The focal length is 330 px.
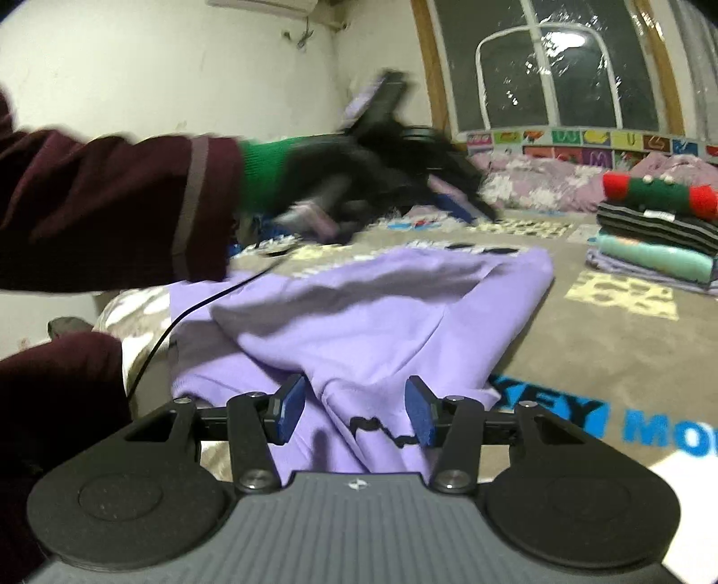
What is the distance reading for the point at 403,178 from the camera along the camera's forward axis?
302 mm

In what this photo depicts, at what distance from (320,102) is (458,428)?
261.1 centimetres

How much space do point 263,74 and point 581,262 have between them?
223.2cm

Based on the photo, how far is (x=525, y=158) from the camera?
146.4 cm

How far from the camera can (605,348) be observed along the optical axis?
8.47 inches

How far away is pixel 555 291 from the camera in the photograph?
1.152 feet

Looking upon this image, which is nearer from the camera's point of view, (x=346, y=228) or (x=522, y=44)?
(x=346, y=228)

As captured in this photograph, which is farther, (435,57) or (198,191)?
(435,57)

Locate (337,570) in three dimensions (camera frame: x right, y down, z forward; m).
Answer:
(-0.002, 0.037, 0.036)

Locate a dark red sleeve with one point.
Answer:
(112, 211)

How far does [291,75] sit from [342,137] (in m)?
2.29

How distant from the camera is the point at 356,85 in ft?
7.21

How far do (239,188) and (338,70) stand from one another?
104.12 inches

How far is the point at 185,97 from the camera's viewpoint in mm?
1505

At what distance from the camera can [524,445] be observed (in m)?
0.07

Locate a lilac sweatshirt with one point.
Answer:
(381, 315)

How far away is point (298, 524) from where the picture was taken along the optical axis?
0.147 ft

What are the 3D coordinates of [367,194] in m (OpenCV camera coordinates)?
(0.011, -0.096, 0.283)

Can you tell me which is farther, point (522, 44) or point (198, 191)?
point (522, 44)
